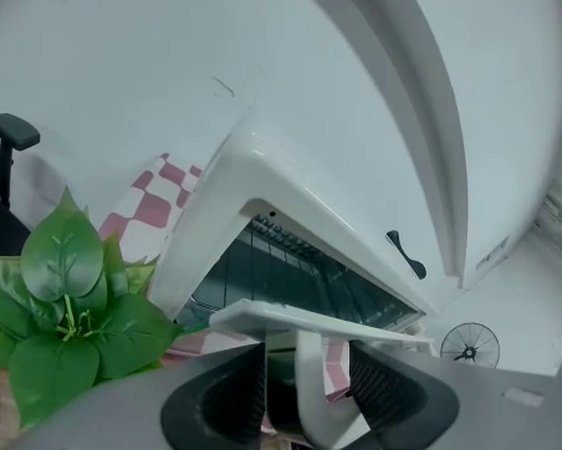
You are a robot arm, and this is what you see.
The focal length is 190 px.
(1) I need to know if the pink-and-white checked cloth at (163, 183) is closer than 10 inches to the camera. (yes/no)
Solution: No
(2) Can you tell how far pixel (455, 221) is from the camera? Use inches. Answer in a sentence.
Solution: It's about 35.7 inches away.
(3) quick check: pixel (466, 179) or pixel (230, 101) closer to cam? Answer in a sentence.
Solution: Pixel (230, 101) is closer.
